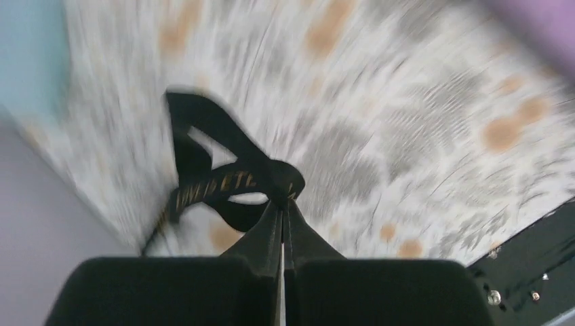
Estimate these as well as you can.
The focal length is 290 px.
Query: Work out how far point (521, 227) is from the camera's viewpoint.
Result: 356 mm
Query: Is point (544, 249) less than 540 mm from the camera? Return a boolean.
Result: true
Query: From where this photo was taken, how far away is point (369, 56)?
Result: 340 mm
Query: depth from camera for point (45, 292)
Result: 339 mm
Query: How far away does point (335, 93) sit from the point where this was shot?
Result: 350 mm
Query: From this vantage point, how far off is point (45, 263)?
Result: 358 mm
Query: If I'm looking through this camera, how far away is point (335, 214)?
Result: 374 mm
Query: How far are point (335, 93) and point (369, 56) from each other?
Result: 57 mm
